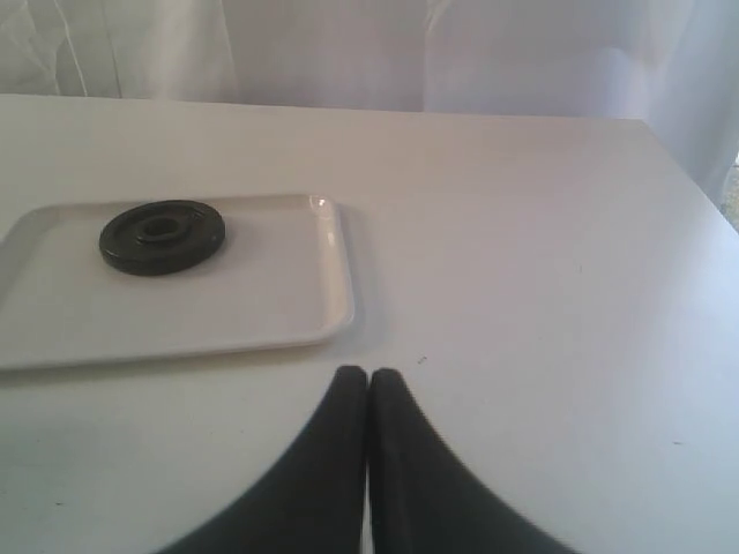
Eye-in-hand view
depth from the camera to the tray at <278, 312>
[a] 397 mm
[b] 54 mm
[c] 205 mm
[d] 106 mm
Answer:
a
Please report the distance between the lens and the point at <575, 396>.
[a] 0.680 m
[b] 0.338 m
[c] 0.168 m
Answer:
b
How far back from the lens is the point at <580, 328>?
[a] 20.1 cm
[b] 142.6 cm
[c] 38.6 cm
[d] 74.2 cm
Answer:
c
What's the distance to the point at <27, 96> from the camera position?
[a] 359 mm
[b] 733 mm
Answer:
b
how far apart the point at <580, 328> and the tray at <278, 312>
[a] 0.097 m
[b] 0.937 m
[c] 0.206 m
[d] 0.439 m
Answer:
c
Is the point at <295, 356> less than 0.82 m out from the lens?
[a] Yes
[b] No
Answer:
a
